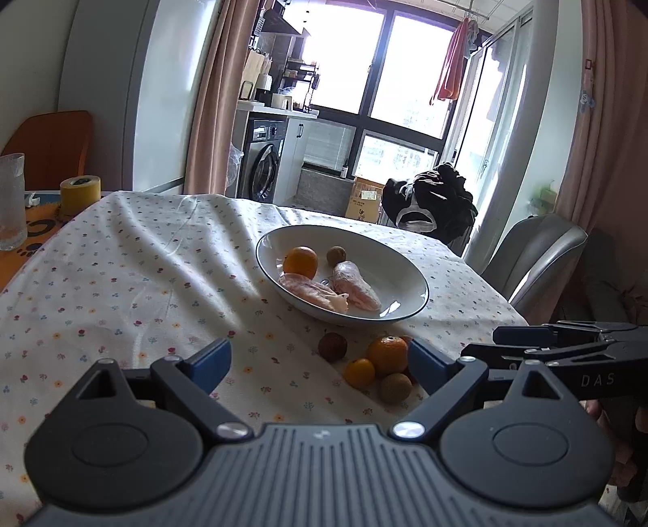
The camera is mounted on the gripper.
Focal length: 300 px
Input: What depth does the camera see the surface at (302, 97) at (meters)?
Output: Maybe 2.52 meters.
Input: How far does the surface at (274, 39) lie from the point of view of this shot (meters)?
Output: 2.29 meters from the camera.
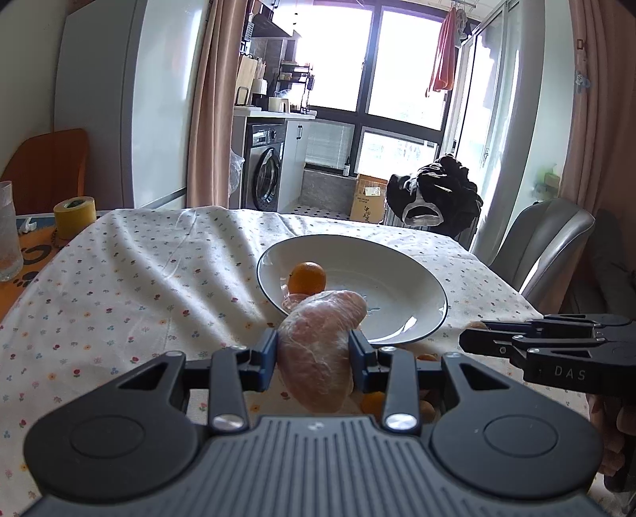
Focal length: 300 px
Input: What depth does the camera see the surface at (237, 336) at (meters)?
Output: Maybe 0.26 meters.
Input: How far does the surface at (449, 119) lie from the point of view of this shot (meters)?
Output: 2.22 meters from the camera.
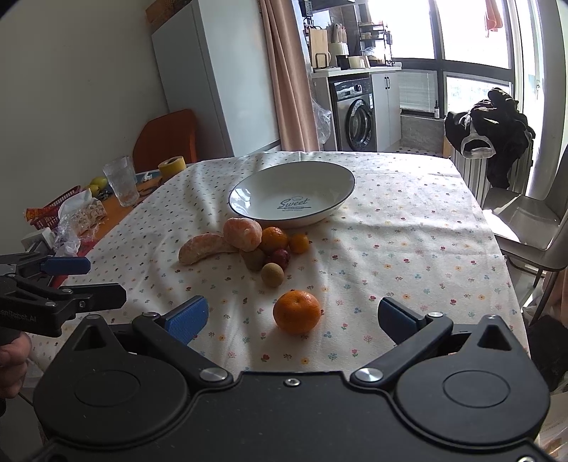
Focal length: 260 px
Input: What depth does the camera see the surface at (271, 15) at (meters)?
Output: Maybe 1.03 meters.
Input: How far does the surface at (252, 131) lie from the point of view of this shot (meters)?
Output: 1.25 meters from the camera.
